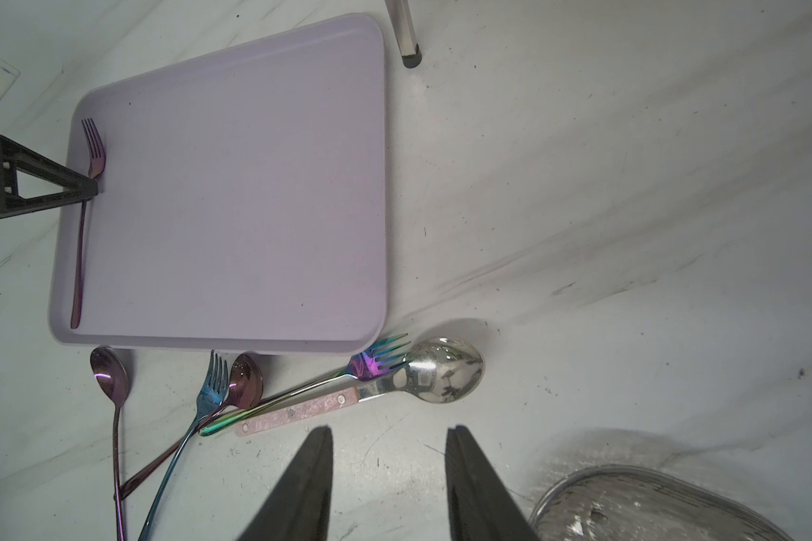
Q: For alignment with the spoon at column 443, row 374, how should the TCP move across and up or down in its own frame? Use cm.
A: Aligning the claw with the spoon at column 443, row 374 in the gripper's frame takes 3cm to the right and 6cm down.
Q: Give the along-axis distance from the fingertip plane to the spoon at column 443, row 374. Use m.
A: Approx. 0.09m.
